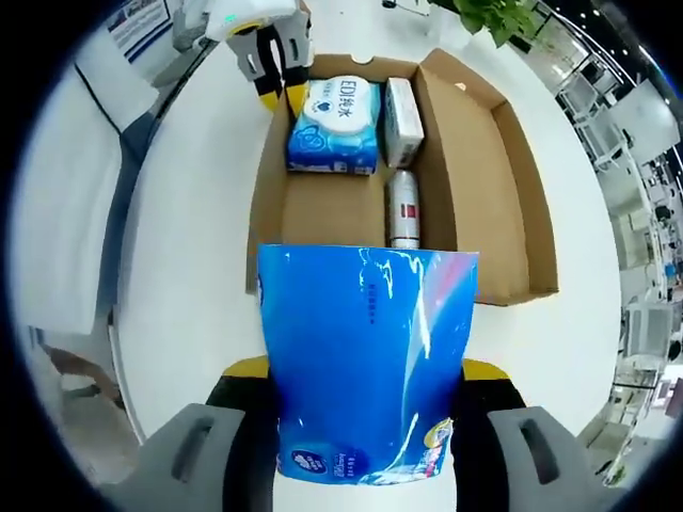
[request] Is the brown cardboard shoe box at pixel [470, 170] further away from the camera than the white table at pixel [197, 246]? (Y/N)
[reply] N
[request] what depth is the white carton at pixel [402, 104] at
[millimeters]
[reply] 212
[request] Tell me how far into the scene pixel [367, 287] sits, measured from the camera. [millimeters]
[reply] 82
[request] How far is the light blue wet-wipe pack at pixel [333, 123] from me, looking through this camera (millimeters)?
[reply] 198
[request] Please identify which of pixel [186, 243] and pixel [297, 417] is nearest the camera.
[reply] pixel [297, 417]
